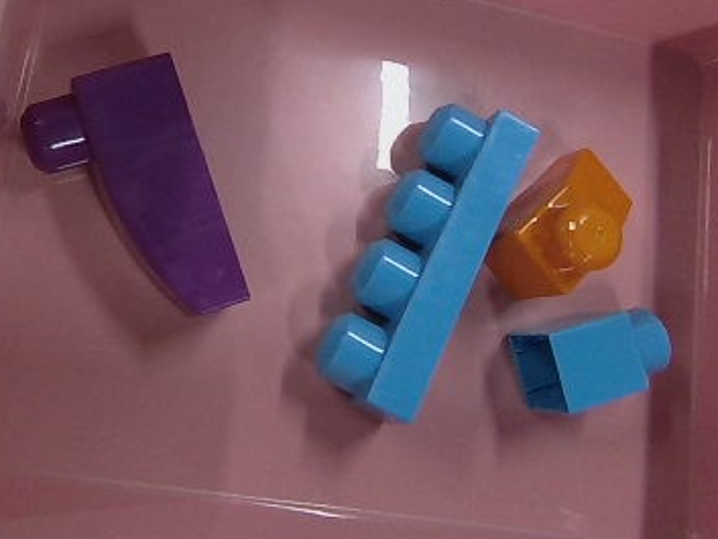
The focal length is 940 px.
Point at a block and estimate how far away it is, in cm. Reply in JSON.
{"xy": [413, 279], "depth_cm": 35.4}
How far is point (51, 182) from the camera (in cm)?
35.3
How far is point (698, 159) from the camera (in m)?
0.429
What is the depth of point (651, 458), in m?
0.394
